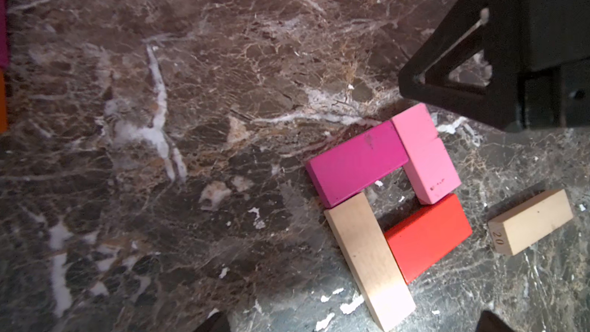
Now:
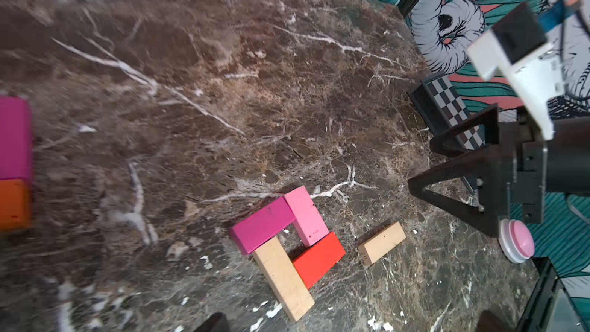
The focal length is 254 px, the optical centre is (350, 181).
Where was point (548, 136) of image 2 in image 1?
out of view
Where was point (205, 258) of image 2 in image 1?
[256, 212]
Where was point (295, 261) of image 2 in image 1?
[389, 233]
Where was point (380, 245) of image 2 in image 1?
[530, 227]
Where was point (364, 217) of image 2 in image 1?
[503, 173]
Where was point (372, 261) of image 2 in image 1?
[515, 249]
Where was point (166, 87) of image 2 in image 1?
out of view
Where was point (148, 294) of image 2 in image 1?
[172, 256]
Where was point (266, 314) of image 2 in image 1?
[340, 307]
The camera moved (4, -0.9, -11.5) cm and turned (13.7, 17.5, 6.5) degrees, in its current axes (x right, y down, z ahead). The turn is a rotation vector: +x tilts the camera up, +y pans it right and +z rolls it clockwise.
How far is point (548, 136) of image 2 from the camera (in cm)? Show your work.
Same point in image 1: out of view, so can't triangulate
Estimated depth: about 19.1 cm
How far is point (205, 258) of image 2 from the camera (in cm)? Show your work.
Same point in image 1: (256, 212)
Lens distortion: small
Without the rotation = (256, 212) rotated by (-13.7, -17.5, -6.5) degrees = (150, 309)
Shift in x = 150 - 205 = -55 px
Pixels from centre = 150 - 350 = -200 px
Depth = (focal length * move right - pixels from centre * move ahead) / shift = (254 * 4 - (-200) * (-11.5)) / (-55) = (1016 - 2300) / (-55) = -1284 / (-55) = 23.3 cm
